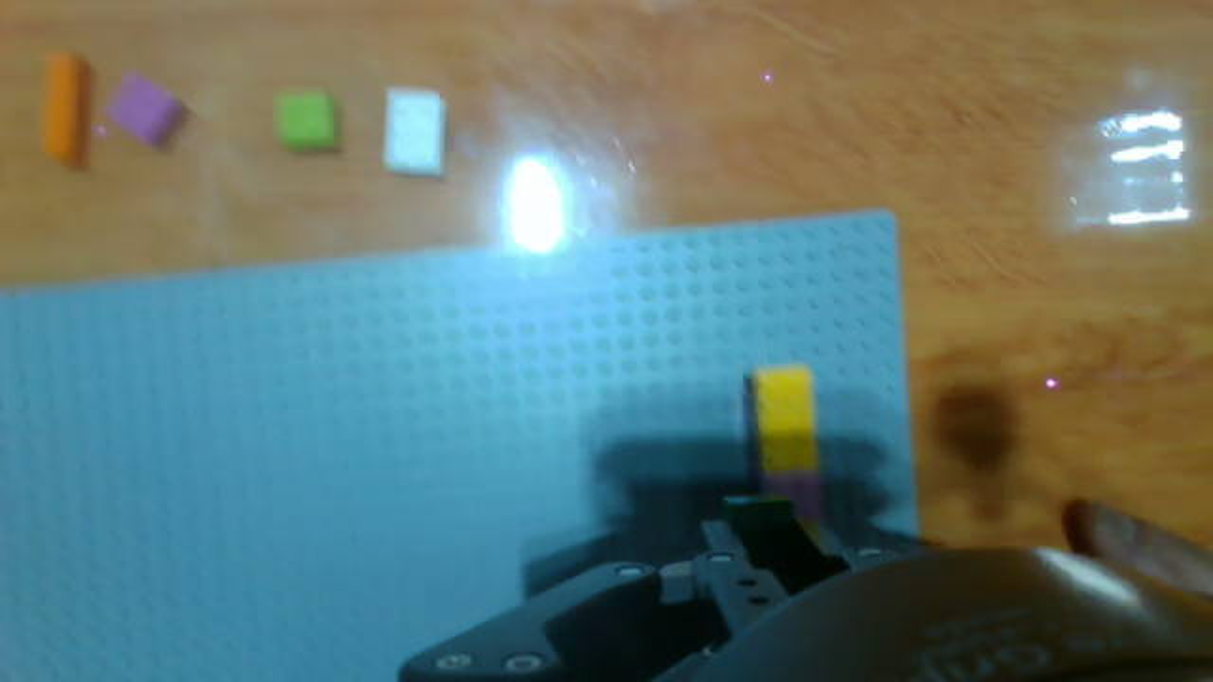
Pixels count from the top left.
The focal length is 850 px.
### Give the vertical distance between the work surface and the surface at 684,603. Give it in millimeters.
149 millimeters.

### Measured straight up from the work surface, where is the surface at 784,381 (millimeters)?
18 millimeters.

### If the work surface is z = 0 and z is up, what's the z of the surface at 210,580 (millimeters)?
0 millimeters.

